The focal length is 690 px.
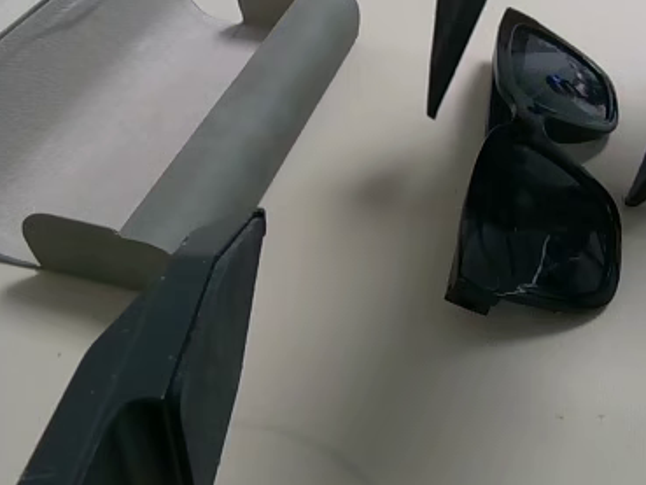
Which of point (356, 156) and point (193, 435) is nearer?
point (193, 435)

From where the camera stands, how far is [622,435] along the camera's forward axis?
0.172 metres

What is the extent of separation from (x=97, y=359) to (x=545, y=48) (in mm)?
233

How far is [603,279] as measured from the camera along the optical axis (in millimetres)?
203

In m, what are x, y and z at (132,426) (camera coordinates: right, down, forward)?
(-0.022, 0.021, 0.082)

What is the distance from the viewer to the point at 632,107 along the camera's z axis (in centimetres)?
26.0

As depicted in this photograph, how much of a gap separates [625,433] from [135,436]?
0.136 m

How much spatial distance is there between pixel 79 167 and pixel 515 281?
0.164 m

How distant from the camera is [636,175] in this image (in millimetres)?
231

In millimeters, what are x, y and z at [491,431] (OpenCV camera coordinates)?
(44, 49, 177)

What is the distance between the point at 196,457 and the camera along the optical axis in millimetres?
91

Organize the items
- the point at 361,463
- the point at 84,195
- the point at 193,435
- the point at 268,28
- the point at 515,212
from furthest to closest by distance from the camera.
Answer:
the point at 268,28 > the point at 84,195 > the point at 515,212 > the point at 361,463 > the point at 193,435

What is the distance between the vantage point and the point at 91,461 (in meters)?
0.075

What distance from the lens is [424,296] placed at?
0.209m

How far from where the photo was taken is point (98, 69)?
27.8 centimetres

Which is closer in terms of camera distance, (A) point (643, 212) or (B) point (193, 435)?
(B) point (193, 435)

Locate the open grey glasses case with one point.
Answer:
[126, 118]

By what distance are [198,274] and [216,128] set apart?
0.130m
